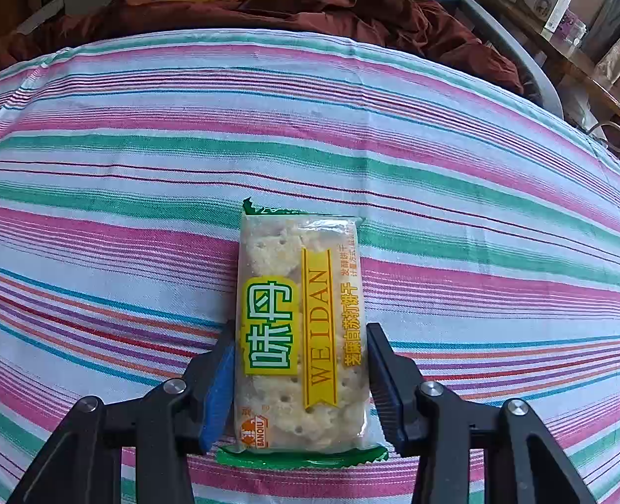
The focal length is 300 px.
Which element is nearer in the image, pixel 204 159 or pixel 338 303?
pixel 338 303

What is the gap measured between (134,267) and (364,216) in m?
0.114

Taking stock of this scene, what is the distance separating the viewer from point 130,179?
143mm

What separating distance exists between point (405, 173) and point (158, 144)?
146mm

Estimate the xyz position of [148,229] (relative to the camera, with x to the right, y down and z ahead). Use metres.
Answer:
(-0.079, -0.011, 0.133)

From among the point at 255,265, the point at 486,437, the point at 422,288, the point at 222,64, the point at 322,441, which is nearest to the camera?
the point at 486,437

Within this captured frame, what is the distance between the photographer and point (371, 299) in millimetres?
133

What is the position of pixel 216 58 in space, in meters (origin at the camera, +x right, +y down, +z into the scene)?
(-0.073, -0.153, 0.197)

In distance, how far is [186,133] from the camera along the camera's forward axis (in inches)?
6.33

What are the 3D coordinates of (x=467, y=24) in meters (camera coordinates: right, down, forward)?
(0.362, -0.512, 0.475)

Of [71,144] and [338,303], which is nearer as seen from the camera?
[338,303]

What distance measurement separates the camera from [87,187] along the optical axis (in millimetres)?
137

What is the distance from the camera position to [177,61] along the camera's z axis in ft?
0.629

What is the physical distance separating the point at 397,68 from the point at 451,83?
0.054 m

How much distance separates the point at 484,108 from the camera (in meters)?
0.218

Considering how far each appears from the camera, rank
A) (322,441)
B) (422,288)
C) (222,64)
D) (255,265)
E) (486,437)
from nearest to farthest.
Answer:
1. (486,437)
2. (322,441)
3. (255,265)
4. (422,288)
5. (222,64)

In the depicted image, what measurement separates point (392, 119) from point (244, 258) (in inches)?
5.64

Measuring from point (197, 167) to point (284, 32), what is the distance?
0.184 metres

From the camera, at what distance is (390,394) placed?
3.10 inches

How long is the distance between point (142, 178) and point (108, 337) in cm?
8.5

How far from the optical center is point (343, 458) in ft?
0.297

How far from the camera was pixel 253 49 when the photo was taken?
206 mm

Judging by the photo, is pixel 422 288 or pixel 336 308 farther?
pixel 422 288
